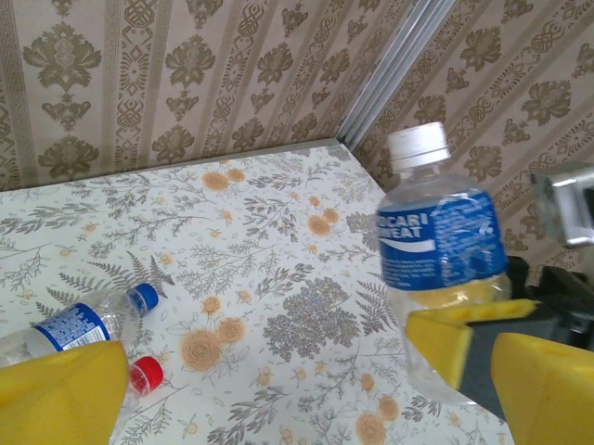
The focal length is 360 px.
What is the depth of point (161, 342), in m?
0.387
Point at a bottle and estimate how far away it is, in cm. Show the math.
Location: (444, 260)
Edges: (383, 278), (503, 249)
Apparent size = √((503 - 383)² + (278 - 249)²) = 123 px
Actual size ≈ 6.5 cm
Depth = focal length · actual size / apparent size = 360 · 6.5 / 123 = 19.0 cm
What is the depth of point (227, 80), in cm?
51.5
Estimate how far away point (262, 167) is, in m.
0.634
